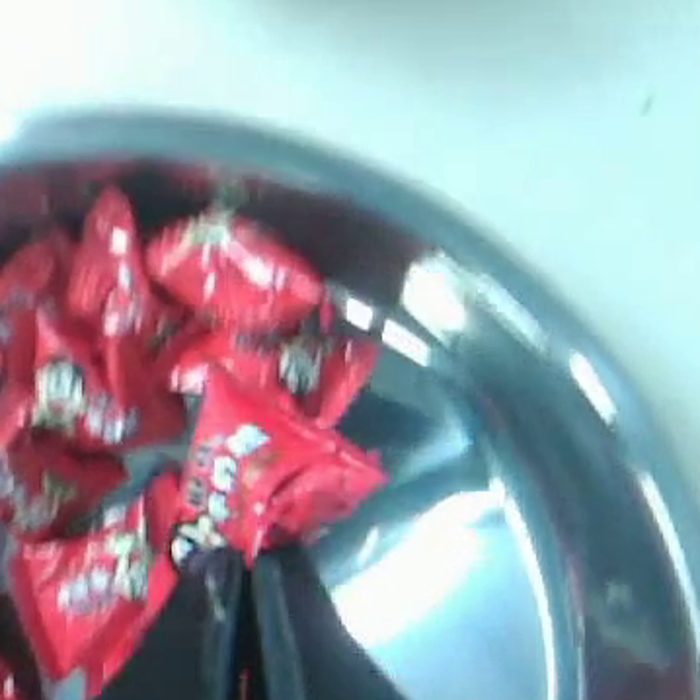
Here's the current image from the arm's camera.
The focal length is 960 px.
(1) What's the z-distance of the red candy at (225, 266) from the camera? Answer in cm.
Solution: ~19.4 cm
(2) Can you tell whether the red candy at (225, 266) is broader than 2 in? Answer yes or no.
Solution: no
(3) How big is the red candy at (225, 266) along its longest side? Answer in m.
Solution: ~0.035 m
